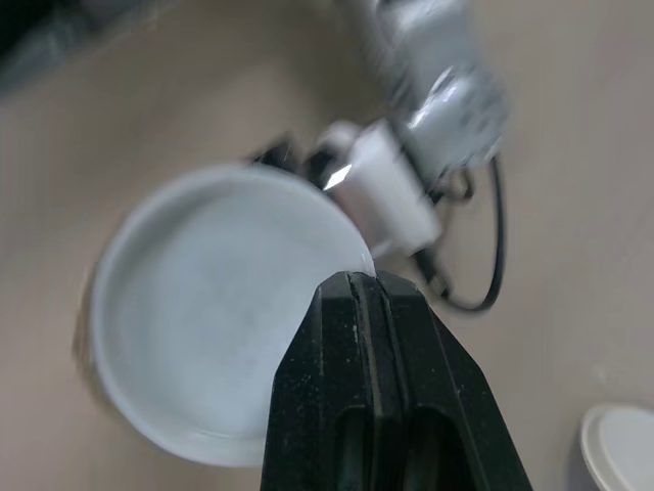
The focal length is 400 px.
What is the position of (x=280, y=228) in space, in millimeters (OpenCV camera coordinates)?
(-12, -5, 101)

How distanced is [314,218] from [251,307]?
2.8 centimetres

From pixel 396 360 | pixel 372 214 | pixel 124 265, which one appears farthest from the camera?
pixel 372 214

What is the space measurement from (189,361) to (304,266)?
3.7cm

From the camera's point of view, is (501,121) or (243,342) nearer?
(243,342)

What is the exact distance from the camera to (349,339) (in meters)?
0.066

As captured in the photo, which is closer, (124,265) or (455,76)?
(124,265)

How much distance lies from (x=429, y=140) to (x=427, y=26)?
0.174 ft

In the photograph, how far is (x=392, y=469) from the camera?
6.0cm

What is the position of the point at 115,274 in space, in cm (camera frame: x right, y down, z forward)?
(-4.9, 0.6, 9.1)

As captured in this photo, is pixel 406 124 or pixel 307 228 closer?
pixel 307 228

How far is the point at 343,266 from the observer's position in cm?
10.2

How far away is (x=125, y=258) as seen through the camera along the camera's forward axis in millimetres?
91

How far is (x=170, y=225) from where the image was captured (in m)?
0.095

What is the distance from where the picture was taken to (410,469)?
61 millimetres

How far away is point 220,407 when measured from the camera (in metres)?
0.098

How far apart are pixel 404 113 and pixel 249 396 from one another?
0.484 ft

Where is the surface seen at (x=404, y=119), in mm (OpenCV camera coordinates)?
(35, -60, 188)

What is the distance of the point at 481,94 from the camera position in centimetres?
18.8

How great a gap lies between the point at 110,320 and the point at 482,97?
0.180 meters

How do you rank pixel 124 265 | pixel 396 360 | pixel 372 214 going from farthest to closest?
pixel 372 214 > pixel 124 265 > pixel 396 360

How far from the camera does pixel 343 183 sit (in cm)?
16.3

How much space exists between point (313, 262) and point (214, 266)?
2.5cm
